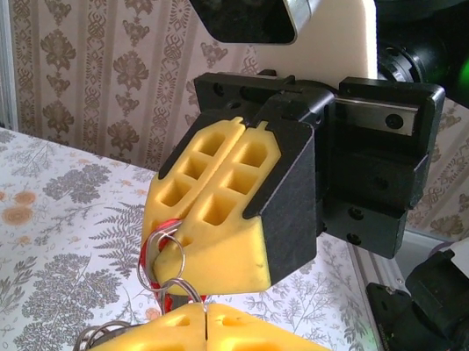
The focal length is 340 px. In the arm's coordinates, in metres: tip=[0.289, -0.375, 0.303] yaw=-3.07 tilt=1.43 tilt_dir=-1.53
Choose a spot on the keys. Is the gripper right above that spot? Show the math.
Keys: pixel (151, 239)
Where the gripper would land: below the picture
Offset right in the picture ≈ -0.018 m
Offset up in the picture ≈ 0.025 m
Picture right, in the arm's axes = (cos(yaw), sin(yaw)) = (cos(-3.07), sin(-3.07)) = (-0.997, -0.072)
Picture up, in the arm's axes = (-sin(yaw), cos(yaw)) = (0.072, -0.997)
Move = offset right × picture right + offset up × picture up = -0.018 × (-0.997, -0.072) + 0.025 × (0.072, -0.997) = (0.020, -0.024) m
Goal = tip + move = (0.289, -0.375) + (0.020, -0.024) = (0.309, -0.399) m
Distance to move = √(0.020² + (-0.024)²) = 0.031 m
Lined up (within 0.02 m)? 0.031 ≥ 0.02, so no
